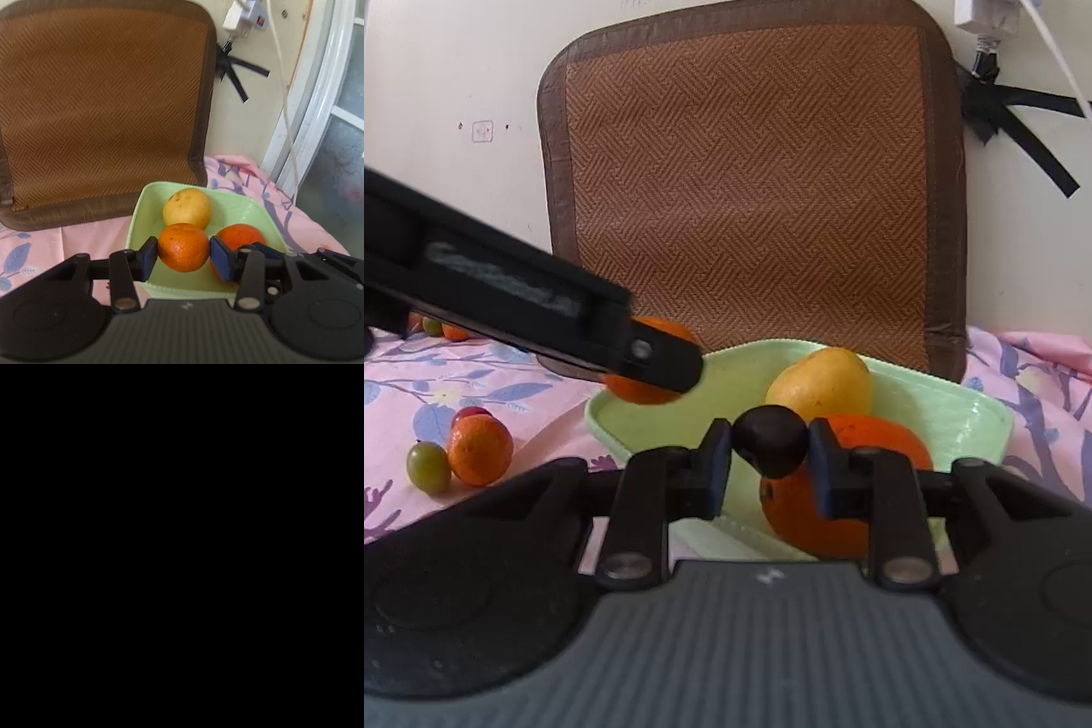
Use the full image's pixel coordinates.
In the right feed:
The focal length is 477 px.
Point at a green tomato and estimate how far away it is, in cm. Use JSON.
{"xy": [429, 466], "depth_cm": 19.2}
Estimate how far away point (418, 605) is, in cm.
3.9
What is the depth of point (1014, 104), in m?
0.34
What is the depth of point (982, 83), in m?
0.34
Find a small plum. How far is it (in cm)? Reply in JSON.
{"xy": [770, 440], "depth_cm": 13.3}
